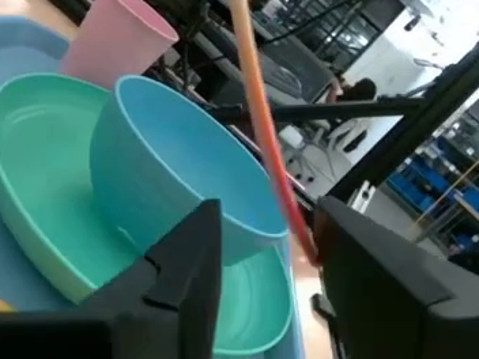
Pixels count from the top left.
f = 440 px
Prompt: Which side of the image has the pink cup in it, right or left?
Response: left

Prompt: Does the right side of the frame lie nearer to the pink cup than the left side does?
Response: no

